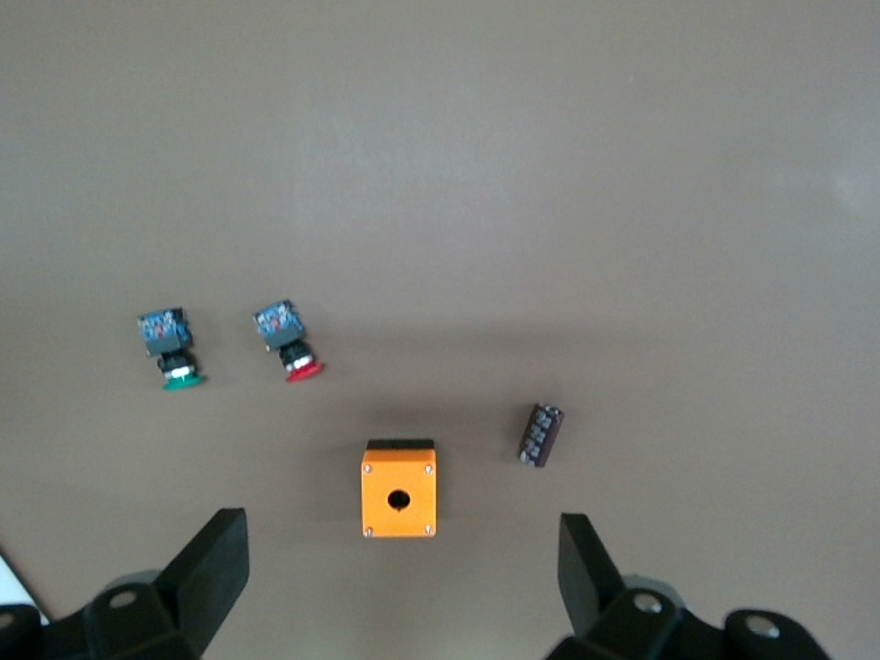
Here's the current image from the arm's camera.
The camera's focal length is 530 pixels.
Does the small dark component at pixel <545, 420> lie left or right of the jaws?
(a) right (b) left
a
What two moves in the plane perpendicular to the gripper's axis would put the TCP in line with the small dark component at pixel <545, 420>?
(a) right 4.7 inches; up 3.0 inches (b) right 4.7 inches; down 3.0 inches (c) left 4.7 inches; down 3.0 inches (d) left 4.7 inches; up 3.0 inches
b
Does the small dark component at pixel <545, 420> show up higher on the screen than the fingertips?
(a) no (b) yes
b
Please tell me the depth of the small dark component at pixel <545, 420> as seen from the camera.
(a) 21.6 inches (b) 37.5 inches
a
